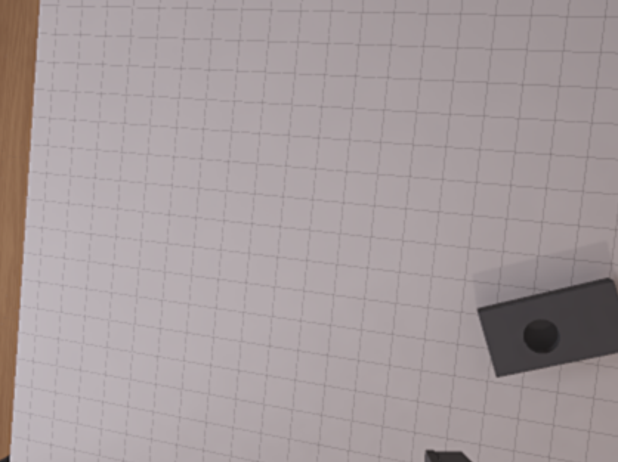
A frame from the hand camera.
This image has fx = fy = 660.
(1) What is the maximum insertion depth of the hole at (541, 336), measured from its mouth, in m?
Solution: 0.008 m.
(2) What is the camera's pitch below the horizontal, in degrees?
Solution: 76 deg.
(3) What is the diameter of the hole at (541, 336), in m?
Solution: 0.016 m.
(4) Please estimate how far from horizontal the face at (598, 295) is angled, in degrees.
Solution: 0 deg.
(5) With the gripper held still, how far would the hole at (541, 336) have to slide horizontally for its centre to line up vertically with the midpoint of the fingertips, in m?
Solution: 0.086 m.
